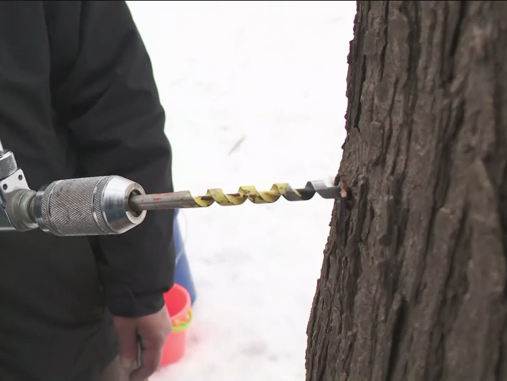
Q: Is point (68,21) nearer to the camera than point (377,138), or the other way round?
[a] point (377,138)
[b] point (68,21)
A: [a]
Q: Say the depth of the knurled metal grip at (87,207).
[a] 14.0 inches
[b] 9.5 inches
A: [a]
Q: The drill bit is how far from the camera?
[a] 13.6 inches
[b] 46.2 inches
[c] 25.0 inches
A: [a]
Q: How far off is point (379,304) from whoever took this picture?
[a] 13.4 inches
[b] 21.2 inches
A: [a]
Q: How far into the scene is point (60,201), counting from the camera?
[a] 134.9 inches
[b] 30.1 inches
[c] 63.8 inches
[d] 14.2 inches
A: [d]
